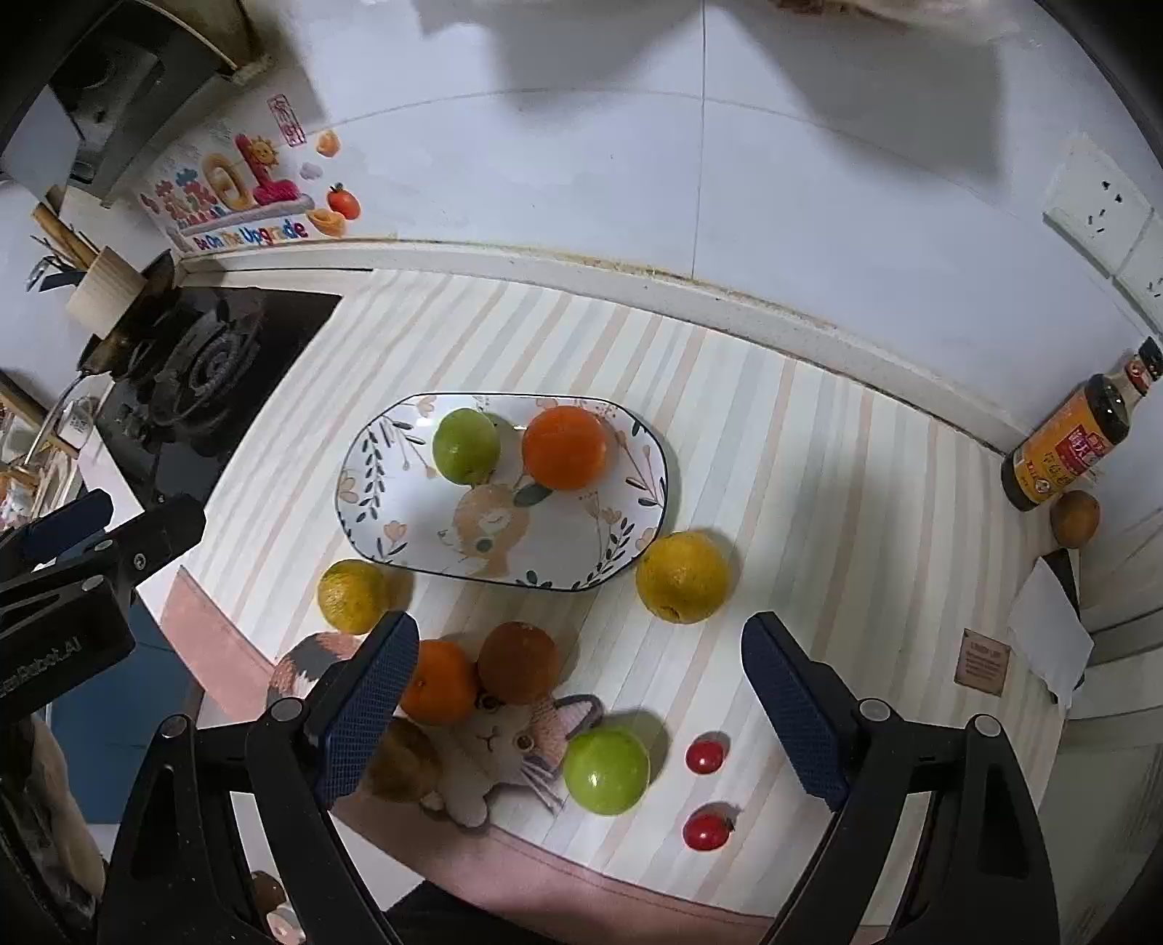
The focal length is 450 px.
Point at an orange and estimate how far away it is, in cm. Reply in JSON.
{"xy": [564, 448], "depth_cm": 31.8}
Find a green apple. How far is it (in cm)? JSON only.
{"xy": [466, 445], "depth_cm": 32.9}
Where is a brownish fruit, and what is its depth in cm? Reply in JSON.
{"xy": [518, 662], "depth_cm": 26.7}
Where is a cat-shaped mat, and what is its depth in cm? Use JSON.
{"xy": [495, 742], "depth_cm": 29.0}
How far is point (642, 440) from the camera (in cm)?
34.6
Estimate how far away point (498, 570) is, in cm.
32.0
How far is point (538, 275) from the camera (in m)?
0.450
